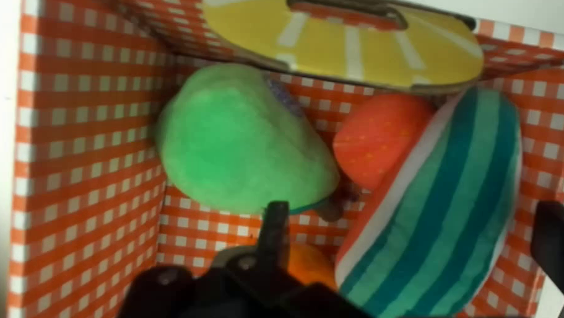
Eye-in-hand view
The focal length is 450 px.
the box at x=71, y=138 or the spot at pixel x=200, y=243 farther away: The spot at pixel x=200, y=243
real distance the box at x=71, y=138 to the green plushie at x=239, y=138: 6 cm
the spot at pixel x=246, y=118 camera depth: 18 cm
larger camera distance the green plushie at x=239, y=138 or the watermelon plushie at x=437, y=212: The green plushie
